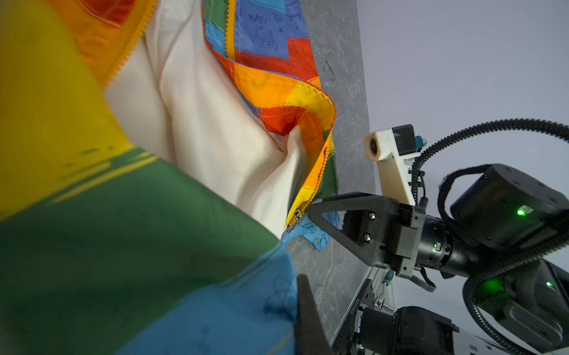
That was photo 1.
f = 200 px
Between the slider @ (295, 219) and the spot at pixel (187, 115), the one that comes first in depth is the spot at pixel (187, 115).
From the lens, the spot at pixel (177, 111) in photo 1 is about 119 mm away.
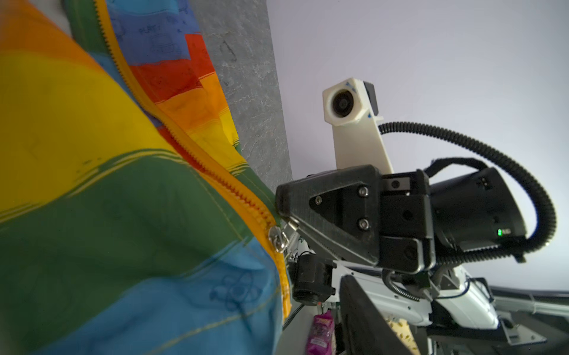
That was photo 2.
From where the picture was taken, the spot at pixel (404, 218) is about 125 mm away.
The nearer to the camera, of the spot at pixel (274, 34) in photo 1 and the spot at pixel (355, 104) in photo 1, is the spot at pixel (274, 34) in photo 1.
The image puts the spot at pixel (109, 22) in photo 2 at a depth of 196 mm.
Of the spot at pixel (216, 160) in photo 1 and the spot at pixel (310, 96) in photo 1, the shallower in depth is the spot at pixel (216, 160) in photo 1.
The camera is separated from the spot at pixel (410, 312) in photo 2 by 351 mm.
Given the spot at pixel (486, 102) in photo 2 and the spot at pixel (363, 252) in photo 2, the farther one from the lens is the spot at pixel (486, 102) in photo 2.
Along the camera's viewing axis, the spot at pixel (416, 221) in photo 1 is 165 mm out.
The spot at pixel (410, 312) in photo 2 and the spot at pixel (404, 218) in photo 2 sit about 334 mm from each other.
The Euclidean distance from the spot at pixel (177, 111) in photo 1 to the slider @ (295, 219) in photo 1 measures 135 mm.
